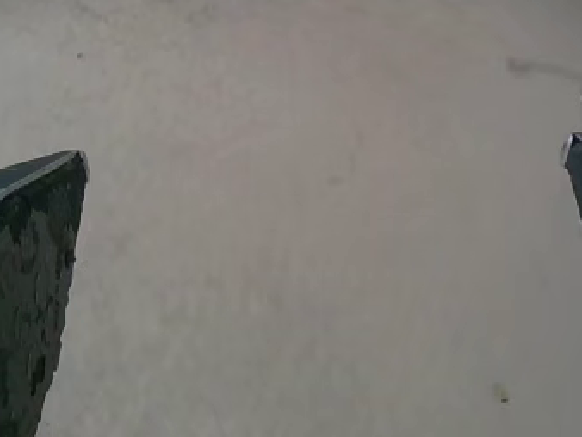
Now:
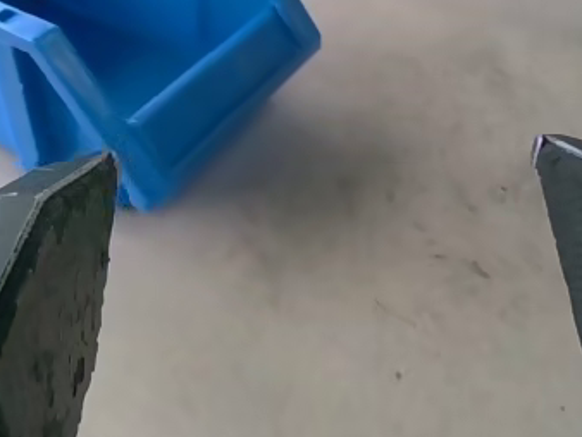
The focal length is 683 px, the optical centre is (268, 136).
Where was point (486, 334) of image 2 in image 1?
[170, 30]
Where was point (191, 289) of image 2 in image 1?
out of view
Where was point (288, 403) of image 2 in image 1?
out of view
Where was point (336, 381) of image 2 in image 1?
[21, 57]
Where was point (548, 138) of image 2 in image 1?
on the gripper
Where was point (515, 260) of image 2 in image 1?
out of view
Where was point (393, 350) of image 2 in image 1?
[81, 38]
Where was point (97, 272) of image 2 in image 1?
on the gripper
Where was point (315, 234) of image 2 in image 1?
out of view
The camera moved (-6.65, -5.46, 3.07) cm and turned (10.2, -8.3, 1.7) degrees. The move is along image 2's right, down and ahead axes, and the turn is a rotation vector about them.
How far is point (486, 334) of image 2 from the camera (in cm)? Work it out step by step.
Match in image 1: (170, 30)
Lens distortion: small
Corrected for the turn = (170, 30) rotated by (-10.2, 8.3, -1.7) degrees = (269, 155)
Parallax in x = 269 − 486 = -217 px
Pixels from centre = 269 − 268 = 1 px
Depth = (focal length × move right − pixels from centre × move ahead) ÷ parallax = (683 × (-6.65) − 1 × 3.07) ÷ (-217) = (-4541.95 − 3.07) ÷ (-217) = -4545.02 ÷ (-217) = 20.9 cm
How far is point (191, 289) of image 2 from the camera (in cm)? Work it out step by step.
Match in image 1: out of view, so can't triangulate
Depth ≈ 21.9 cm
